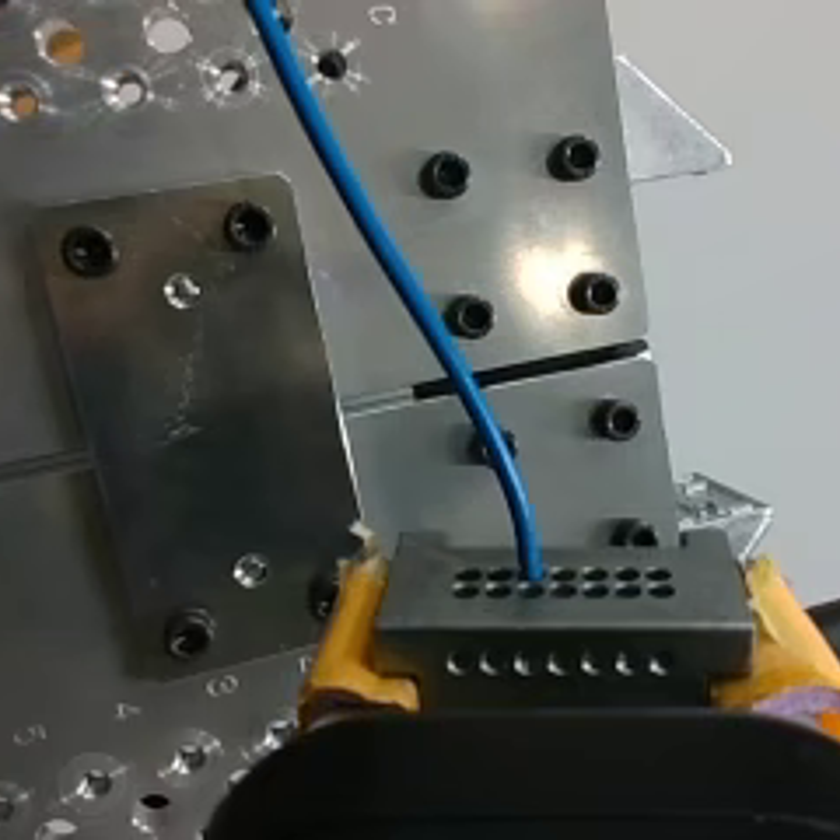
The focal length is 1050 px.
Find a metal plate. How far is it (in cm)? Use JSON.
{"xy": [190, 334], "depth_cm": 21.3}
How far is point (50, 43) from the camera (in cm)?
20.2
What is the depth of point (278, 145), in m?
0.22
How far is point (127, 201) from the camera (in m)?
0.21
